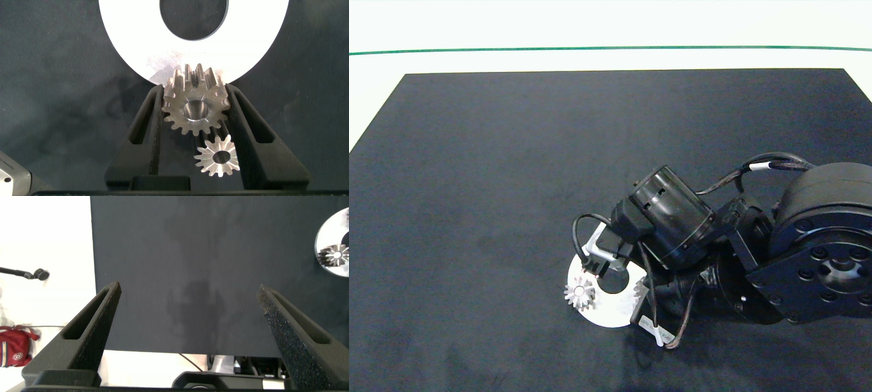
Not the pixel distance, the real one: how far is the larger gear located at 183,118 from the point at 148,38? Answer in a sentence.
They're about 7.1 cm apart.
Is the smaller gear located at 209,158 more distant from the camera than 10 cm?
yes
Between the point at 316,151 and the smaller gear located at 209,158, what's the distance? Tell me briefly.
Straight line: 12.7 cm.
